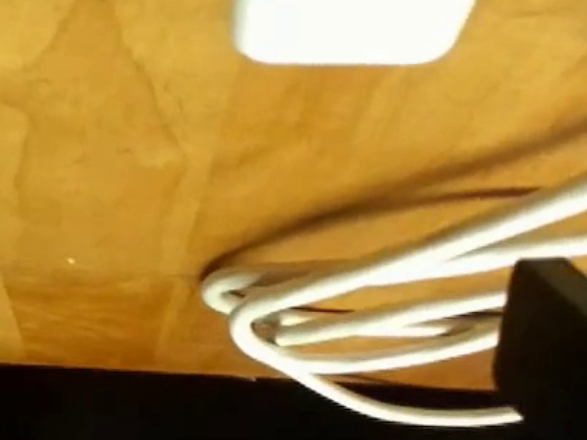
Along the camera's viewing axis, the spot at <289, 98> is 11 inches out.
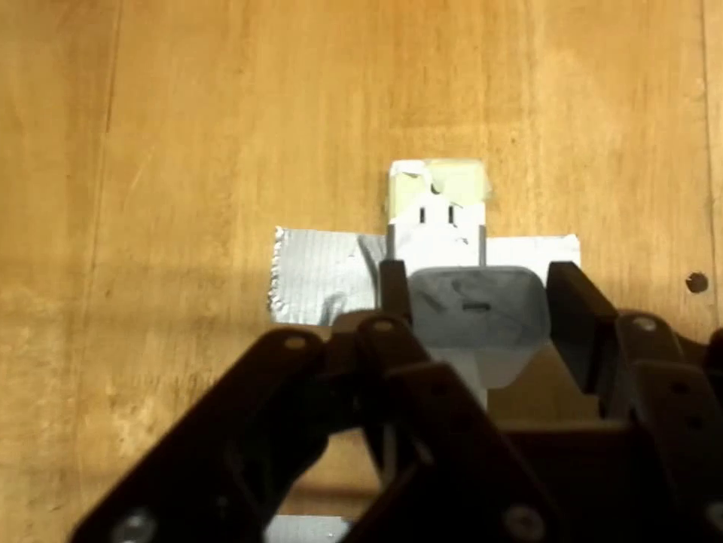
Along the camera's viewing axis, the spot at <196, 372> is 11 inches out.
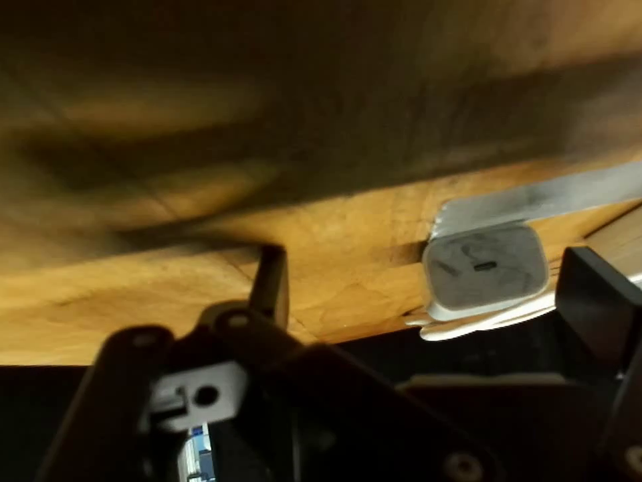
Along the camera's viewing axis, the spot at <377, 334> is 25 inches out.
